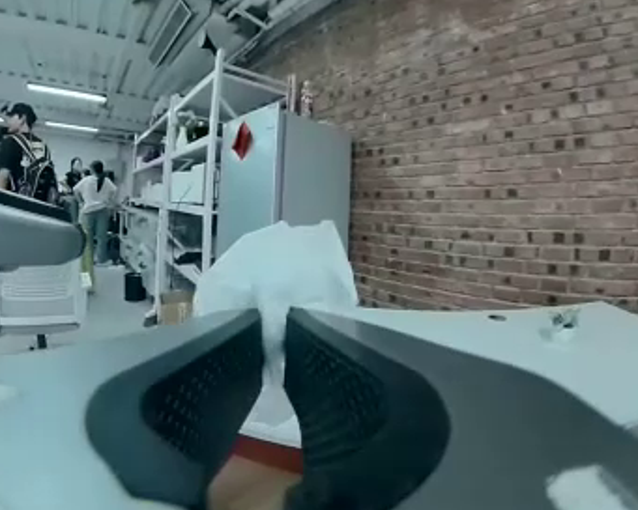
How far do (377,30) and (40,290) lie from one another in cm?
225.2

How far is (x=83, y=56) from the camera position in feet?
7.453

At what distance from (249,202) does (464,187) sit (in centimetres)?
95.1

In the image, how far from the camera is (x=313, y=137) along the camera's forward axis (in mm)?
1233

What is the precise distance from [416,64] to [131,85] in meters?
4.452

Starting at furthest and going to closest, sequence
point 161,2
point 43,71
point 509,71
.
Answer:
point 43,71 → point 161,2 → point 509,71

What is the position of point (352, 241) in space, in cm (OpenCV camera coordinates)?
(18.9, -7.0, 161.1)

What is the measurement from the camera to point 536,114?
882 millimetres

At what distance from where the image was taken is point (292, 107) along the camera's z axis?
1.731 m

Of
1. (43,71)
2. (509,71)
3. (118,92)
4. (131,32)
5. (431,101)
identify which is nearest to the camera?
(509,71)

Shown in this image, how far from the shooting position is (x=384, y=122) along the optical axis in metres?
1.356

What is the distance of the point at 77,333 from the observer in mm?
1694

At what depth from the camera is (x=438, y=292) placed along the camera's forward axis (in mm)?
1303

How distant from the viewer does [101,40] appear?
6.402 ft

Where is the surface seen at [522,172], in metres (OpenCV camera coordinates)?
(0.807, -0.272, 0.972)

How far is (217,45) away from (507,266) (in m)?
2.654

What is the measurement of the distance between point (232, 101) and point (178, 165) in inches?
32.78

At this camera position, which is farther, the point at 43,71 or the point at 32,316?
the point at 43,71

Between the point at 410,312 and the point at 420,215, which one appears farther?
the point at 420,215

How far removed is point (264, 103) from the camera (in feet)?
6.236

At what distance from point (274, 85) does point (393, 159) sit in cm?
97.3

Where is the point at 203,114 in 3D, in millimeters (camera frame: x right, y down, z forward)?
(-1005, -1186, 2092)

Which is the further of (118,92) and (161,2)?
(118,92)
